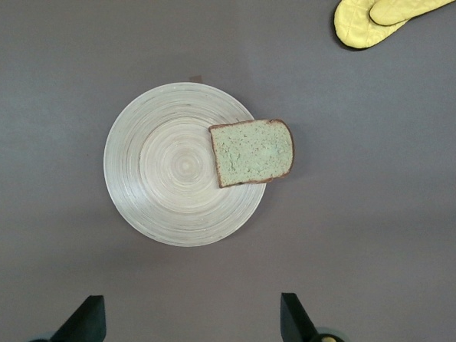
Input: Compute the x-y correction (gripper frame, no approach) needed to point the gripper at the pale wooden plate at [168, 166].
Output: It's 7.6 centimeters left and 6.7 centimeters up in the gripper's frame.
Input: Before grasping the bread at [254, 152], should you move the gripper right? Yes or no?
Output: yes
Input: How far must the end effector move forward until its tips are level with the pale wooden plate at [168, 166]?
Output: Approximately 41.7 centimeters.
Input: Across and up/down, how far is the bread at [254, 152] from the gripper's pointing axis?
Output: To center the bread at [254, 152] on the tool axis, the gripper moves 8.1 centimeters right and 9.1 centimeters up.
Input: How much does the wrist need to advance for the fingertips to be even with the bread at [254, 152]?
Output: Close to 36.4 centimeters.
